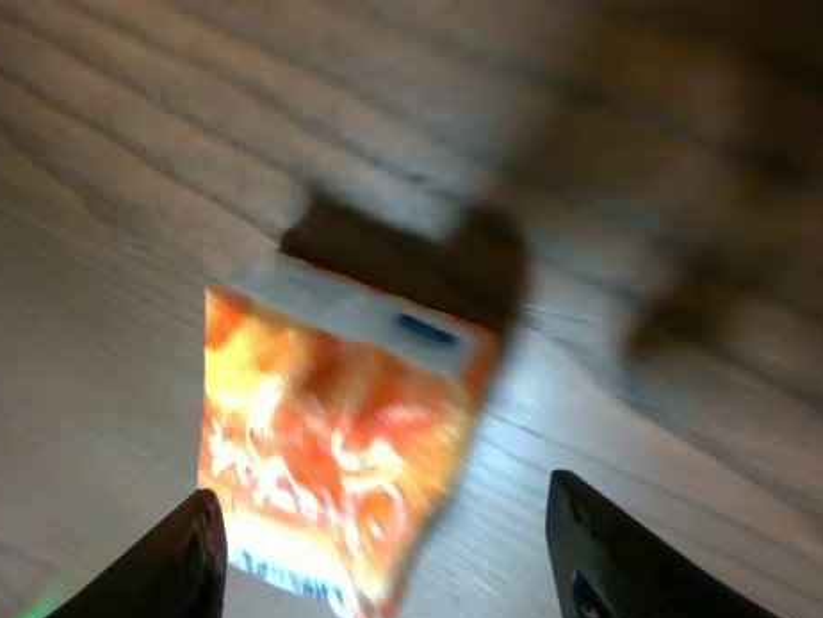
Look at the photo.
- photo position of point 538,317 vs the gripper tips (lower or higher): higher
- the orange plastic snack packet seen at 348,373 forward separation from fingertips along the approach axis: 1.7 centimeters
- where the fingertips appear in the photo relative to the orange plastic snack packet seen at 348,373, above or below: below
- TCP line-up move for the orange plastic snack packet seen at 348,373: left: 0.4 centimeters, up: 2.0 centimeters
